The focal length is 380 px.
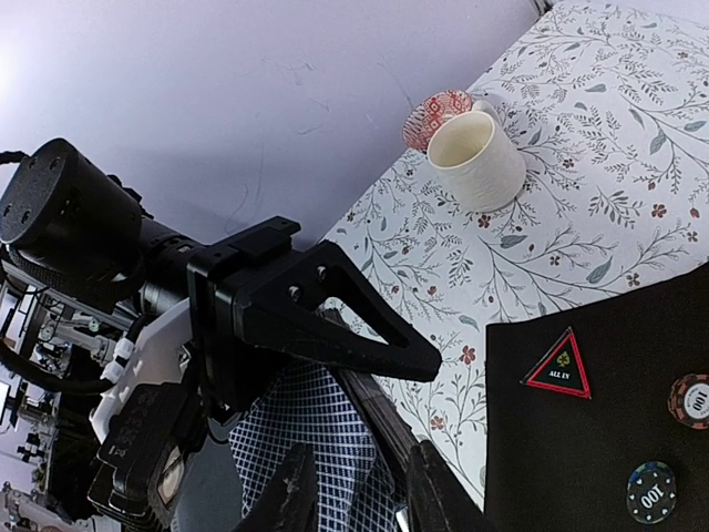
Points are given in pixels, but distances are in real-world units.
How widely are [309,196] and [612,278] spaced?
515 millimetres

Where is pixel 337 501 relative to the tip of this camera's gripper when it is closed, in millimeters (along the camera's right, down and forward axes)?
(-8, 30, 20)

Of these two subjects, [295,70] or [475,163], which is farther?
[295,70]

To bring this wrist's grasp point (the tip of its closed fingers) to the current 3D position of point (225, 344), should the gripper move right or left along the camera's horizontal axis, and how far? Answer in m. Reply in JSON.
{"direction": "left", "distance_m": 0.054}

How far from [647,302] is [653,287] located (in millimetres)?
14

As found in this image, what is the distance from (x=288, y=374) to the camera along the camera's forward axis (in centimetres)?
16.9

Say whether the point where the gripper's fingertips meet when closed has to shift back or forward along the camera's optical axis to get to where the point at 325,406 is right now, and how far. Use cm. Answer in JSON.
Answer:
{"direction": "forward", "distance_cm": 4.7}

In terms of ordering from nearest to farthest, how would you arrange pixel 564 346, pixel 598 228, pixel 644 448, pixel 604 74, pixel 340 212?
pixel 644 448, pixel 564 346, pixel 598 228, pixel 604 74, pixel 340 212

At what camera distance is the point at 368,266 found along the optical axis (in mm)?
540

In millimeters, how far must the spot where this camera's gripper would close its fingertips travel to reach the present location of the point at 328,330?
53

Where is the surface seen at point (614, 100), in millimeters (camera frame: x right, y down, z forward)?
(325, -206, 369)

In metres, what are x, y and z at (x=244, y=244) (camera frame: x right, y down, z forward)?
(-0.047, -0.008, 0.154)

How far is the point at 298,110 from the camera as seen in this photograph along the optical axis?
58.0 cm

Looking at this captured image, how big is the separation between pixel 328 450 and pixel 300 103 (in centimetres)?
56.1

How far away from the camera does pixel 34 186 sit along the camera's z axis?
0.125m

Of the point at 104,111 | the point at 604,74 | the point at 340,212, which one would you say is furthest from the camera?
the point at 340,212

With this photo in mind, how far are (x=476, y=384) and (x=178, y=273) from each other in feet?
0.974

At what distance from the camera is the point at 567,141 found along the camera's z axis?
398 millimetres

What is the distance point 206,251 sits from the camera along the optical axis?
0.144 meters

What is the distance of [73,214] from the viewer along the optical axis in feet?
0.428

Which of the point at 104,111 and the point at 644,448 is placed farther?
the point at 104,111

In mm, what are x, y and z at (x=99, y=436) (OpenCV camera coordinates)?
(-86, 58, 97)

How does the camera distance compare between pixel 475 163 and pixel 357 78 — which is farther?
pixel 357 78

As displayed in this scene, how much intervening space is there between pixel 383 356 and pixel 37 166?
0.594 feet

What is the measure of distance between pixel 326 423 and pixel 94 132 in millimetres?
598

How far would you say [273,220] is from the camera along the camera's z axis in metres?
0.179

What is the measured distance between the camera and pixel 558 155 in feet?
1.309
